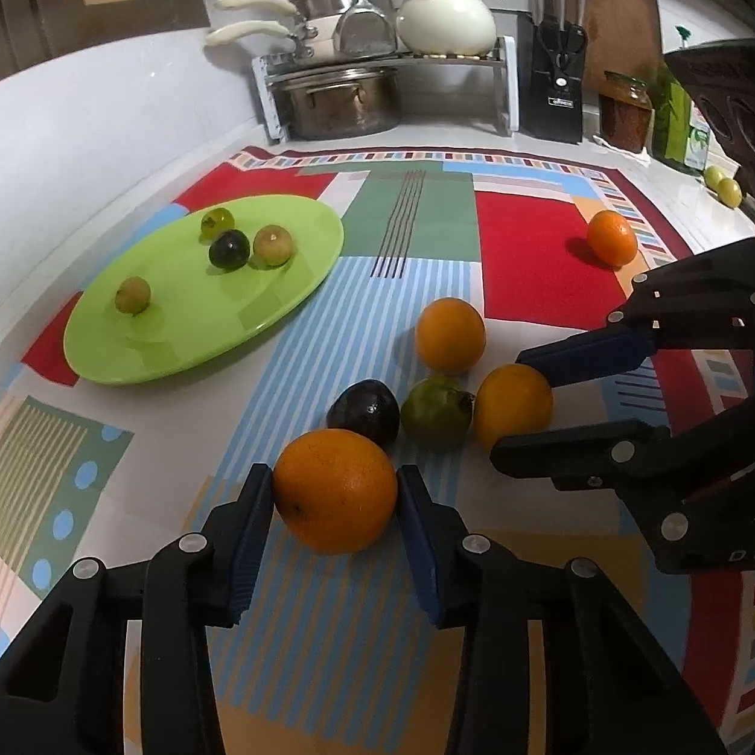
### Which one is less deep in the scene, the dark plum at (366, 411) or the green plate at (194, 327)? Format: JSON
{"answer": "dark plum"}

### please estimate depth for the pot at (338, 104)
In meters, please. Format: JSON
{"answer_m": 0.443}

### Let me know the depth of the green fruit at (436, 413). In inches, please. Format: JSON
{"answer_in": 4.9}

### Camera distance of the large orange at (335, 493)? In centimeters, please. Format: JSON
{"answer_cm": 10.0}

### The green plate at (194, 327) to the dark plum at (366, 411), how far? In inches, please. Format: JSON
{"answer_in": 5.3}

